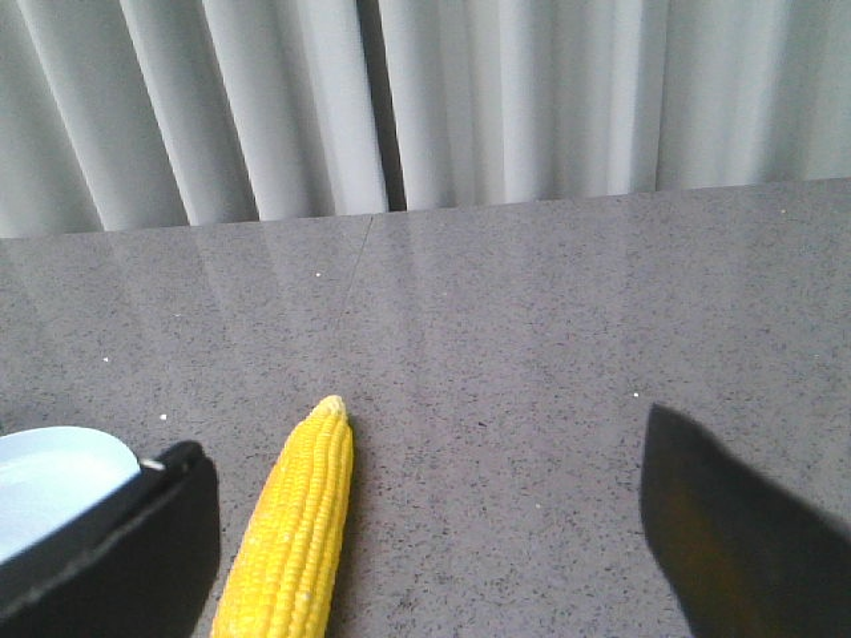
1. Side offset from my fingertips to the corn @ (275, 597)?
2.7 in left.
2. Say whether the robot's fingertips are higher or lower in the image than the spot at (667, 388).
Lower.
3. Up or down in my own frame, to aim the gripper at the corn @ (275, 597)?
Down.
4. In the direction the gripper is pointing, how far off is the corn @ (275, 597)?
5.2 in.
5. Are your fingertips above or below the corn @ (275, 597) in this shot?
Above.
